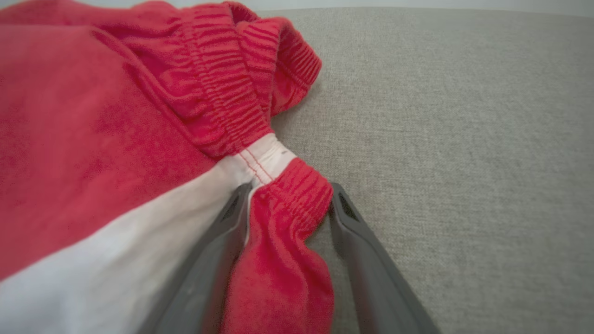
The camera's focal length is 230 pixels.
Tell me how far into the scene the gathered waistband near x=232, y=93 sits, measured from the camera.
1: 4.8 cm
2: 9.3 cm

2

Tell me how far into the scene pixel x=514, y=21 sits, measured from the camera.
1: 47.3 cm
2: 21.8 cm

2

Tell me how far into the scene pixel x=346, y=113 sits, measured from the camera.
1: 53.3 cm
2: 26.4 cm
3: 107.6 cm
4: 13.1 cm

4

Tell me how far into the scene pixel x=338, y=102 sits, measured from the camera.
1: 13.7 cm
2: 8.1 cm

1

